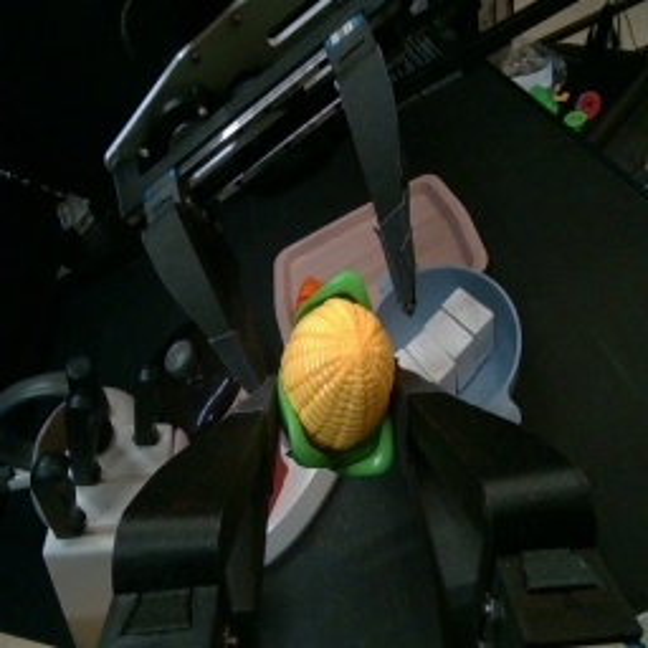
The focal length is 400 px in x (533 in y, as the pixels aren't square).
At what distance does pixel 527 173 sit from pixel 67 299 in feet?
2.433

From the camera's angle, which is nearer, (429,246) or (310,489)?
(310,489)

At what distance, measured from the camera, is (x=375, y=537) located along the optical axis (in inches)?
11.29

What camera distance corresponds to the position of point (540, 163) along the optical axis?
44.8 cm

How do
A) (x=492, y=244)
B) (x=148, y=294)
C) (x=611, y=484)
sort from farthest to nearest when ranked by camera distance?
(x=148, y=294), (x=492, y=244), (x=611, y=484)

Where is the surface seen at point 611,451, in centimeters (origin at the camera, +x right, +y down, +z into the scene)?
(20.4, 6.7, 28.1)

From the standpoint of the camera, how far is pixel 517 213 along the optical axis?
42.3 centimetres

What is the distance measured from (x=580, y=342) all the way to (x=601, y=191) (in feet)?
0.496

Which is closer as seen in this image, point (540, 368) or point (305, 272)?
point (540, 368)

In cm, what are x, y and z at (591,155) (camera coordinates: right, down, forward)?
(29.1, -14.1, 42.9)

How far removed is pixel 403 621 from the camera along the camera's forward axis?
0.256 m

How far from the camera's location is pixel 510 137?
48.7cm

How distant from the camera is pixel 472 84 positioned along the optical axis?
0.572 meters

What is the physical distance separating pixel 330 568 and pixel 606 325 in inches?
10.64

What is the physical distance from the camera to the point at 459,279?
34.9cm

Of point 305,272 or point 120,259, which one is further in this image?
point 120,259

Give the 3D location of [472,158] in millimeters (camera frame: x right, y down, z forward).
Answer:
(183, -158, 492)

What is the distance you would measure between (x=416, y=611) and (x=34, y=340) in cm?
70.5

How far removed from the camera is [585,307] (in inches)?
13.50

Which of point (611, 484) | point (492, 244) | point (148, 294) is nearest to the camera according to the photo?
point (611, 484)

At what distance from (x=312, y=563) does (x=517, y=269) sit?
0.280 metres

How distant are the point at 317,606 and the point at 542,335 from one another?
0.250m

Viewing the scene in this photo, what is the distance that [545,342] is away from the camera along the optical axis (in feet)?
1.112
